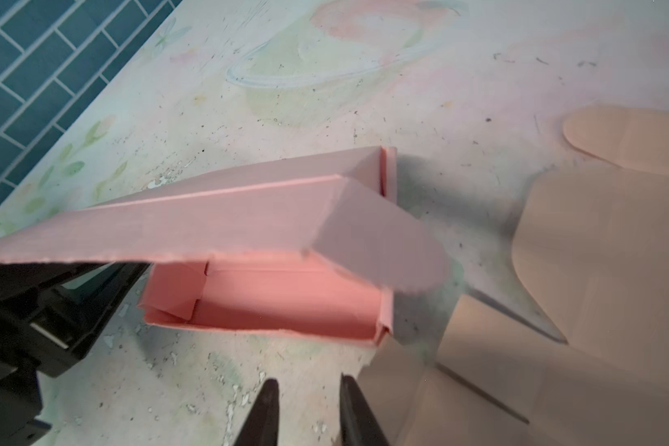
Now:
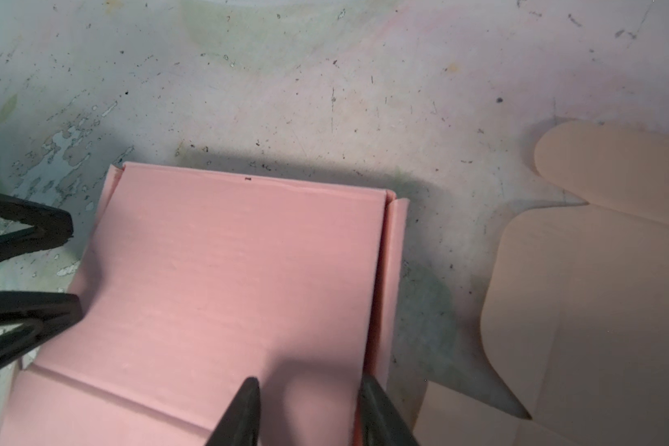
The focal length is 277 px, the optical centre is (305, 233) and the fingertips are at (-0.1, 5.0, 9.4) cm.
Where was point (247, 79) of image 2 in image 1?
[290, 131]
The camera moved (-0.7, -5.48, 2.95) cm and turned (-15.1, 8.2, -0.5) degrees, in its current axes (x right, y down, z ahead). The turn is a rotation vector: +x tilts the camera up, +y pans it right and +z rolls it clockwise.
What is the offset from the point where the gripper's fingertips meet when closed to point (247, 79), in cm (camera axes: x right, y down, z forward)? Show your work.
Match in image 1: (290, 131)
Lens distortion: small
With the camera's turn undone = (290, 131) rotated by (15.1, -8.2, 0.5) degrees = (245, 33)
Disparity in y = 33 - 79 = -46 px
Pixels from centre = 33 - 233 = -200 px
Depth = (focal length * move down - pixels from centre * move ahead) / disparity = (277 * (-5.48) - (-200) * 2.95) / (-46) = (-1517.96 - (-590)) / (-46) = -927.96 / (-46) = 20.2 cm
Right of the camera ≈ -4.2 cm
Down from the camera ≈ -10.5 cm
From the fingertips = (right, down, depth) - fingertips = (-4.2, -10.5, 20.2) - (-0.1, 5.0, 9.4) = (-4.1, -15.5, 10.8) cm
Would closing now pinch that exact spot? no
